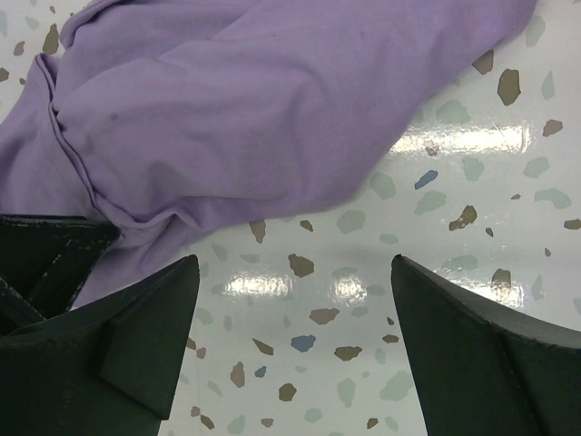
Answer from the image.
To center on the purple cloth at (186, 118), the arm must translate left.
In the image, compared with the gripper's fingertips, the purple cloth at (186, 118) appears higher.
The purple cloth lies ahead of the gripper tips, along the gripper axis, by 10.7 cm.
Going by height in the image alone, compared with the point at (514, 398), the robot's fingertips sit higher.
